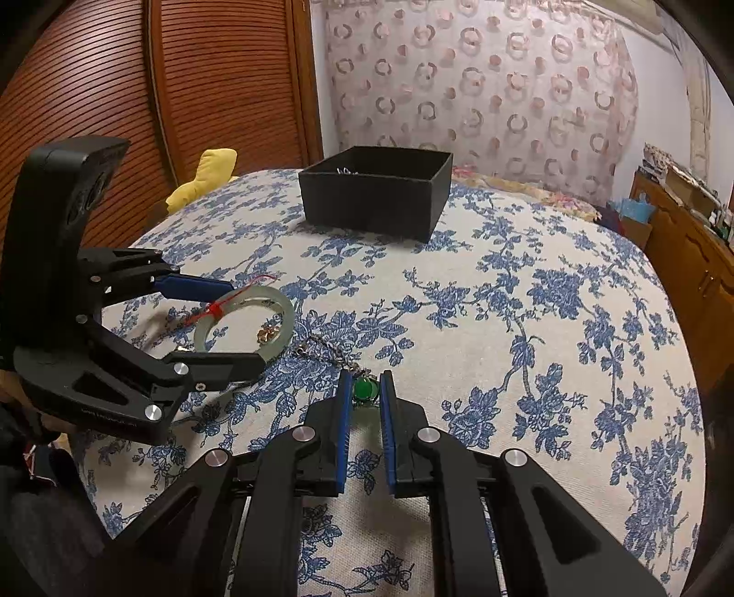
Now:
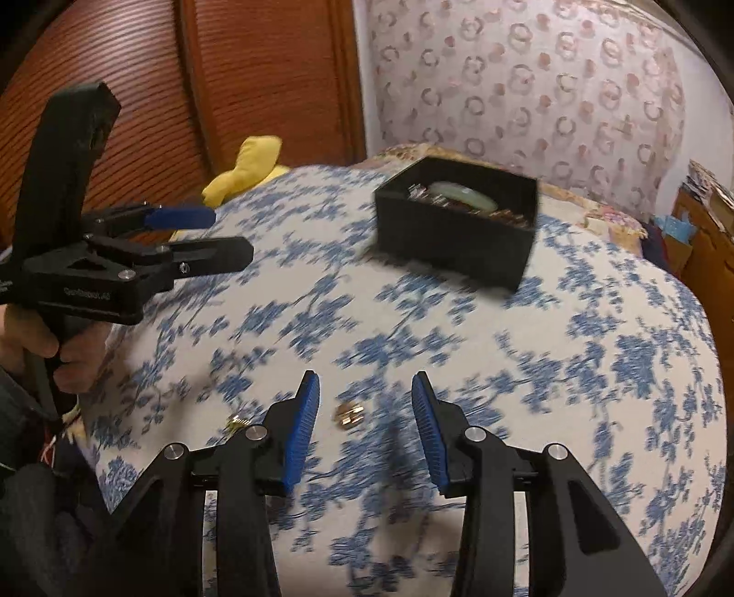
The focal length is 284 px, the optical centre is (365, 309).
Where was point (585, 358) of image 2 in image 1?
[496, 286]
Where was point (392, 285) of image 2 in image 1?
[316, 246]
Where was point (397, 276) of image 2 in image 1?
[321, 239]
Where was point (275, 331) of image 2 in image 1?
hidden
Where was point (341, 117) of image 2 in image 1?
[296, 128]
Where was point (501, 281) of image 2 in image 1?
[412, 234]
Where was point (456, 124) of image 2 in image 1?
[410, 130]
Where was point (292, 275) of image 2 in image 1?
[235, 248]
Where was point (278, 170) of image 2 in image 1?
[234, 177]
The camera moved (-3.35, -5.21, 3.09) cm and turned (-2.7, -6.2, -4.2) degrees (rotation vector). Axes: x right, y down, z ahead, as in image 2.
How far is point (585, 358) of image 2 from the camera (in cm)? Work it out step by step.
In image 1: (496, 286)
Lens distortion: too large to triangulate
Depth ≈ 15.0 cm
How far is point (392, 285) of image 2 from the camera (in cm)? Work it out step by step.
In image 1: (316, 246)
Lens distortion: small
With the camera's turn undone = (316, 246) rotated by (2.7, 6.2, 4.2) degrees = (352, 230)
Disparity in y = 230 - 285 = -55 px
Pixels from centre = 230 - 309 = -79 px
Depth = (focal length · move down - pixels from centre · move ahead) / disparity = (284 · (-5.21) - (-79) · 3.09) / (-55) = (-1479.64 - (-244.11)) / (-55) = -1235.53 / (-55) = 22.5 cm
